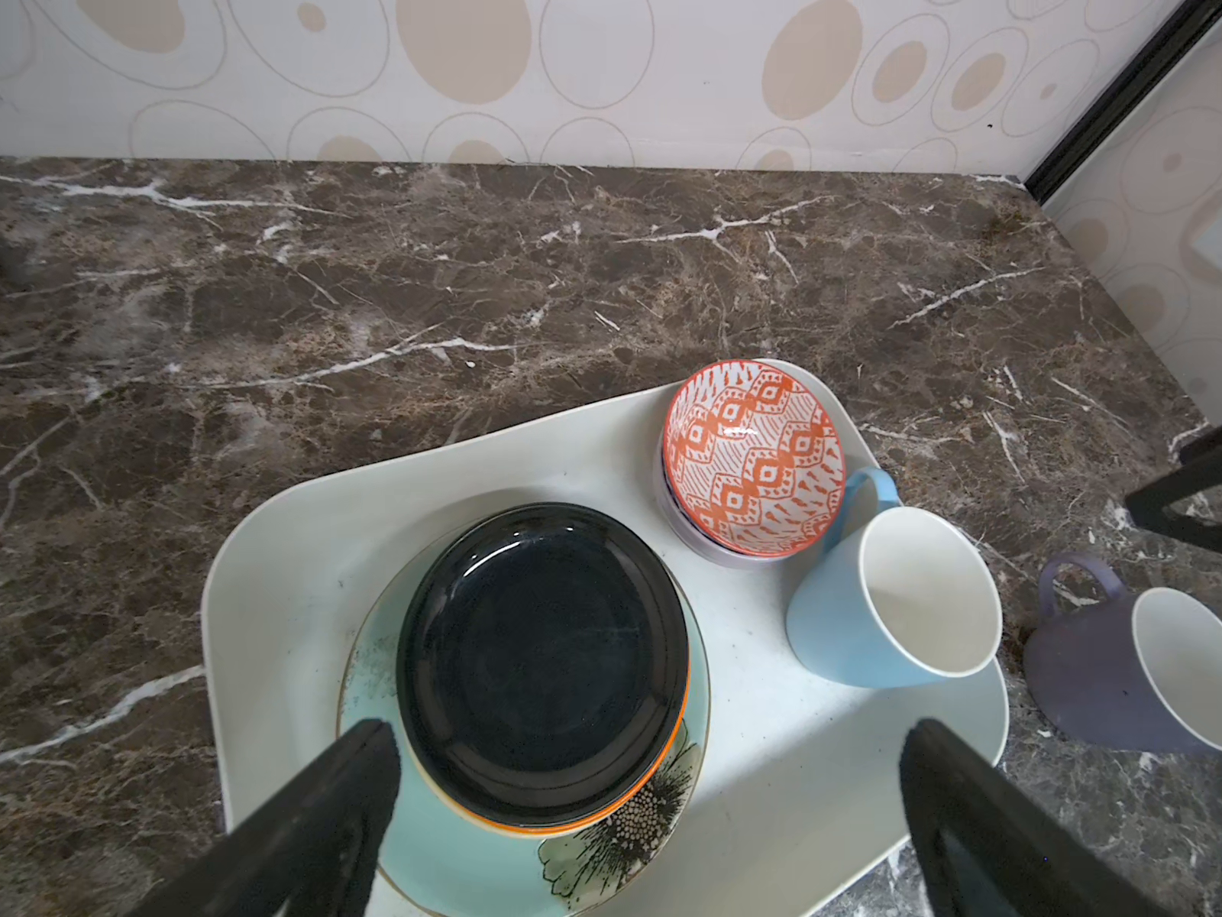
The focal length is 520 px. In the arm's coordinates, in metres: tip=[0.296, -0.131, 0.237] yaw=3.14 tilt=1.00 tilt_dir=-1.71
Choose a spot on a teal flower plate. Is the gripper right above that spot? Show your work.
Teal flower plate: pixel (612, 842)
Where the gripper would land: (568, 768)
Offset right in the image ≈ 0.027 m
Offset up in the image ≈ -0.032 m
Image right, in the arm's axes = (cos(yaw), sin(yaw)) = (cos(3.14), sin(3.14)) = (-1.000, 0.002)
Image up, in the arm's axes = (-sin(yaw), cos(yaw)) = (-0.002, -1.000)
Move = offset right × image right + offset up × image up = 0.027 × (-1.000, 0.002) + (-0.032) × (-0.002, -1.000) = (-0.027, 0.032) m
Goal = tip + move = (0.296, -0.131) + (-0.027, 0.032) = (0.269, -0.099) m
Length of the move = √((-0.027)² + 0.032²) = 0.042 m
Lined up (within 0.02 m)? 0.042 ≥ 0.02, so no
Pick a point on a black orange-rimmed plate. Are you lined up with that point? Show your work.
Black orange-rimmed plate: pixel (543, 666)
Where the gripper would land: (568, 768)
Offset right in the image ≈ -0.015 m
Offset up in the image ≈ 0.045 m
Image right, in the arm's axes = (cos(yaw), sin(yaw)) = (cos(3.14), sin(3.14)) = (-1.000, 0.002)
Image up, in the arm's axes = (-sin(yaw), cos(yaw)) = (-0.002, -1.000)
Move = offset right × image right + offset up × image up = -0.015 × (-1.000, 0.002) + 0.045 × (-0.002, -1.000) = (0.015, -0.045) m
Goal = tip + move = (0.296, -0.131) + (0.015, -0.045) = (0.311, -0.176) m
Length of the move = √(0.015² + (-0.045)²) = 0.047 m
Lined up (within 0.02 m)? 0.047 ≥ 0.02, so no
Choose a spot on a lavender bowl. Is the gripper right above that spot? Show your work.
Lavender bowl: pixel (686, 536)
Where the gripper would land: (568, 768)
Offset right in the image ≈ 0.062 m
Offset up in the image ≈ 0.112 m
Image right, in the arm's axes = (cos(yaw), sin(yaw)) = (cos(3.14), sin(3.14)) = (-1.000, 0.002)
Image up, in the arm's axes = (-sin(yaw), cos(yaw)) = (-0.002, -1.000)
Move = offset right × image right + offset up × image up = 0.062 × (-1.000, 0.002) + 0.112 × (-0.002, -1.000) = (-0.062, -0.112) m
Goal = tip + move = (0.296, -0.131) + (-0.062, -0.112) = (0.234, -0.243) m
Length of the move = √((-0.062)² + (-0.112)²) = 0.128 m
Lined up (within 0.02 m)? 0.128 ≥ 0.02, so no
